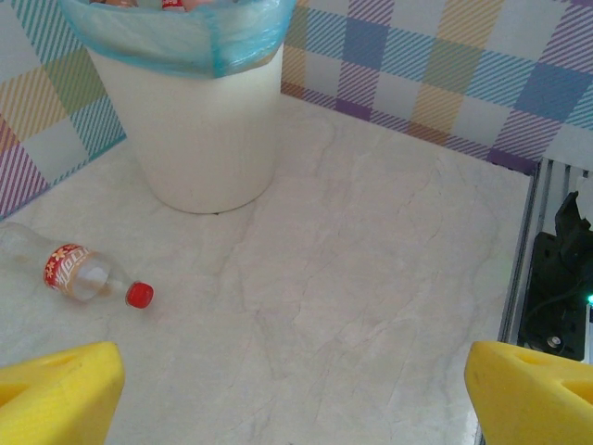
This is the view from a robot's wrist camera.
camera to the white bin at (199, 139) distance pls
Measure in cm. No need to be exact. Maybe 45 centimetres.
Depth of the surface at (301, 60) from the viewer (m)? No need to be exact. That's 0.83 metres.
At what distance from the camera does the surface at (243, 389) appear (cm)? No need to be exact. Roughly 41 centimetres.
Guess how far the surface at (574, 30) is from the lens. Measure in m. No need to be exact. Depth: 0.56 metres.
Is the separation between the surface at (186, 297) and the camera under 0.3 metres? No
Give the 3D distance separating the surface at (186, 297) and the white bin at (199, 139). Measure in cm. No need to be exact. That's roughly 21 centimetres.
